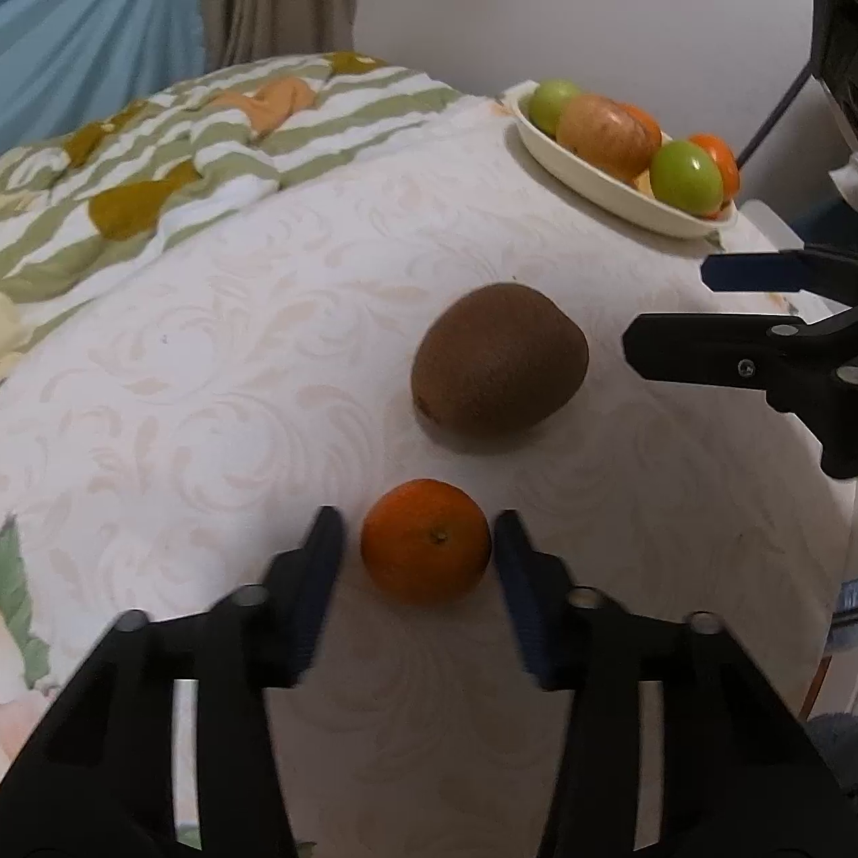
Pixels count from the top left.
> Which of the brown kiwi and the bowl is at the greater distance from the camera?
the bowl
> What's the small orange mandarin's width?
about 1.4 inches
